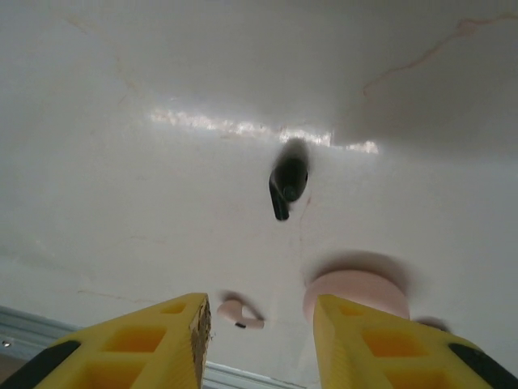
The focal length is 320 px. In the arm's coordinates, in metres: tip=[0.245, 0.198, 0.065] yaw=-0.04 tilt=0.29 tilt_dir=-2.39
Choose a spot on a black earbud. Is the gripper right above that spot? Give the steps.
Black earbud: pixel (287, 183)
Spot straight below the gripper: (285, 206)
Gap right in the picture ≈ 0.001 m
Gap up in the picture ≈ 0.018 m
Picture right, in the arm's axes = (cos(yaw), sin(yaw)) = (cos(-0.04), sin(-0.04)) = (0.999, -0.040)
Picture up, in the arm's axes = (-sin(yaw), cos(yaw)) = (0.040, 0.999)
Move = gap right × picture right + gap up × picture up = 0.001 × (0.999, -0.040) + 0.018 × (0.040, 0.999) = (0.002, 0.018) m
Target = tip + move = (0.245, 0.198) + (0.002, 0.018) = (0.247, 0.216) m
Length of the move = √(0.002² + 0.018²) = 0.018 m
Lined up (within 0.02 m)? 0.018 < 0.02, so yes
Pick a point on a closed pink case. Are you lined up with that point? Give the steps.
Closed pink case: pixel (356, 294)
Spot straight below the gripper: (285, 206)
Gap right in the picture ≈ 0.034 m
Gap up in the picture ≈ -0.036 m
Picture right, in the arm's axes = (cos(yaw), sin(yaw)) = (cos(-0.04), sin(-0.04)) = (0.999, -0.040)
Picture up, in the arm's axes = (-sin(yaw), cos(yaw)) = (0.040, 0.999)
Move = gap right × picture right + gap up × picture up = 0.034 × (0.999, -0.040) + (-0.036) × (0.040, 0.999) = (0.033, -0.037) m
Target = tip + move = (0.245, 0.198) + (0.033, -0.037) = (0.278, 0.161) m
Length of the move = √(0.033² + (-0.037)²) = 0.050 m
Lined up (within 0.02 m)? 0.050 ≥ 0.02, so no
